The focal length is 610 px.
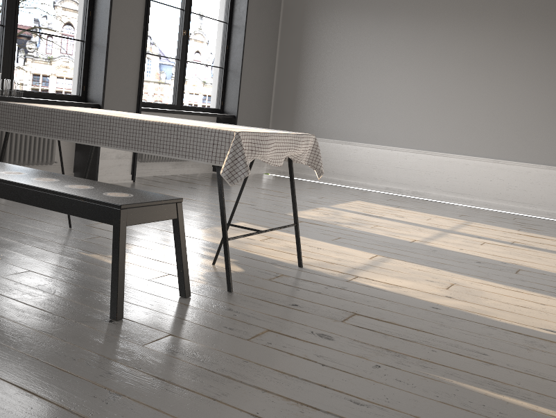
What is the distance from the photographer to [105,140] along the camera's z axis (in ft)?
11.0

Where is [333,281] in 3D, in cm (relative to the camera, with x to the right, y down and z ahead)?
(31, 40, 342)

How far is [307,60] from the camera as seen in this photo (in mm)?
8389

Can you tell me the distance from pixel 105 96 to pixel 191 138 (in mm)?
3396

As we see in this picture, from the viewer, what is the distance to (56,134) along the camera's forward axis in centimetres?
354

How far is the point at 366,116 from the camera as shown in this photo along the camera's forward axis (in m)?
8.01

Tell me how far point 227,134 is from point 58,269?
3.64 feet

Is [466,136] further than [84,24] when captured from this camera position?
Yes

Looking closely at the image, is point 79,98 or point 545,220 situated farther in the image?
point 545,220

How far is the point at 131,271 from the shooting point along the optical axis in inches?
128

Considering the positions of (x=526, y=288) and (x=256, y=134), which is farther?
(x=526, y=288)

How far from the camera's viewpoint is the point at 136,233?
414 centimetres

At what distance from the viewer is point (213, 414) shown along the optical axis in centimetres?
187

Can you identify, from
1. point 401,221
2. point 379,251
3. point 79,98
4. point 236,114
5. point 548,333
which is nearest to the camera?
point 548,333

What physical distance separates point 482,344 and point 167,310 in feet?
4.44

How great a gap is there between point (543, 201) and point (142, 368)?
6.01 metres

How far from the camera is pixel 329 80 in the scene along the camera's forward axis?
27.0 ft

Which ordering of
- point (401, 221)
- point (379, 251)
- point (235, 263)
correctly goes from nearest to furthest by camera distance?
point (235, 263)
point (379, 251)
point (401, 221)

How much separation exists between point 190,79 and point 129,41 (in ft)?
162

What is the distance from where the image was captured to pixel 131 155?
6.53 metres

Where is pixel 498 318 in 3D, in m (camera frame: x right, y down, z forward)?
(1.08, 0.53, 3.04)

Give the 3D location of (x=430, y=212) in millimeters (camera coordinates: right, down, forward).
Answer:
(1616, 40, 6465)

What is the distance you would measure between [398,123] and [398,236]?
3198mm
